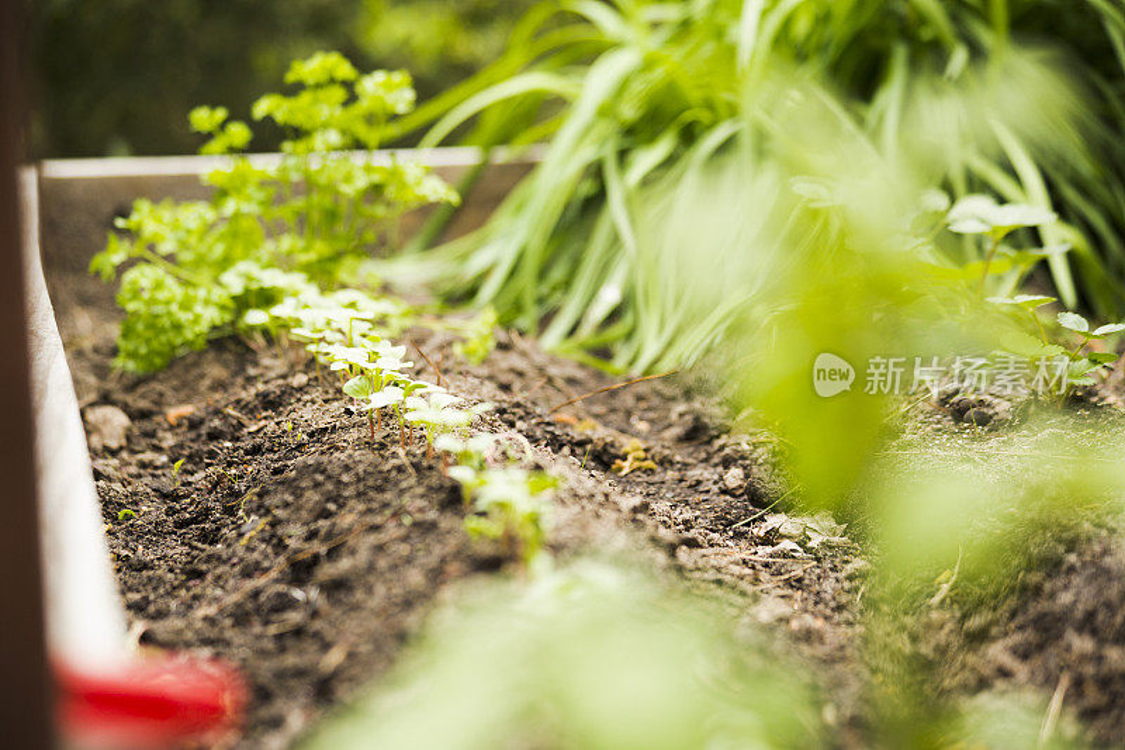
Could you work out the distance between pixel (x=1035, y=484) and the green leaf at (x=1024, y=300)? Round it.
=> approx 13cm
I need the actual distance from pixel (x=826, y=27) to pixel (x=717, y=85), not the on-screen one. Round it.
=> That's roughly 11cm.
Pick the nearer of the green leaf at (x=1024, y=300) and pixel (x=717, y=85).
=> Should be the green leaf at (x=1024, y=300).
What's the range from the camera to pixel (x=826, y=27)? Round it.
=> 103cm, roughly.
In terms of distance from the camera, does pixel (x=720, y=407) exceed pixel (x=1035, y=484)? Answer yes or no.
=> yes
